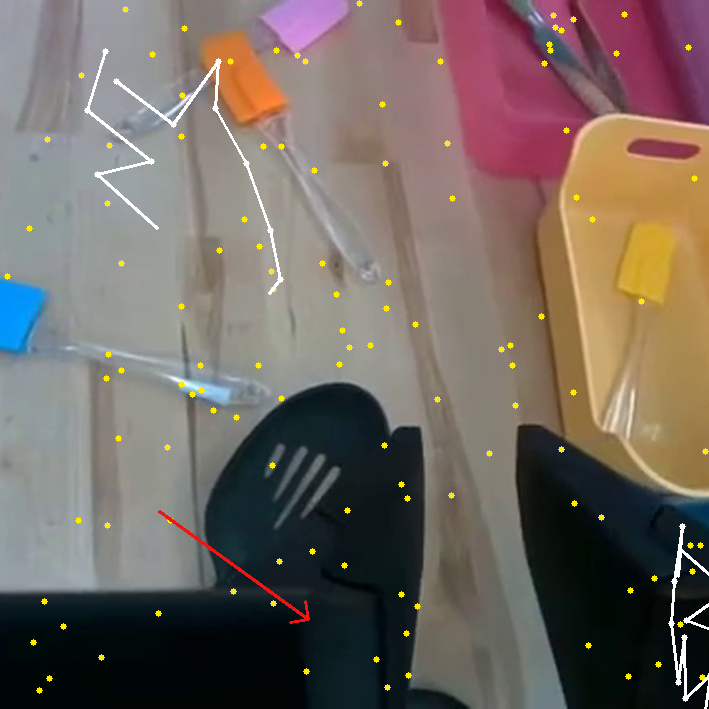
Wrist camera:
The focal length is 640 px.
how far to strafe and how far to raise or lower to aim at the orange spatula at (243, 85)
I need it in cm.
11.4 cm left, 7.0 cm up

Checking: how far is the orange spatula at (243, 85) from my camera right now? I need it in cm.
37.2 cm

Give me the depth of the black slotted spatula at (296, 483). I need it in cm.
30.8 cm

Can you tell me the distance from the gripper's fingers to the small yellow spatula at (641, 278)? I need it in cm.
32.7 cm

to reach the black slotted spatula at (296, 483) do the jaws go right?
no

